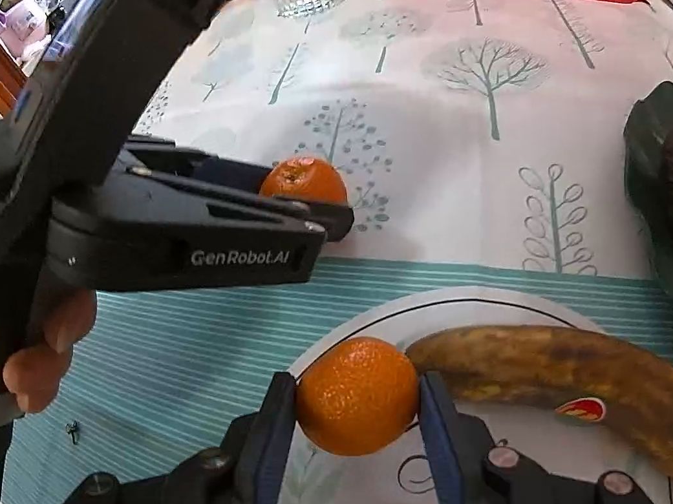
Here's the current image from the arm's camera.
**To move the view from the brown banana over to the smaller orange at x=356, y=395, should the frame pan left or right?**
left

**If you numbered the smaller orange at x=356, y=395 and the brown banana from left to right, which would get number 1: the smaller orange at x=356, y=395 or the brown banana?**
the smaller orange

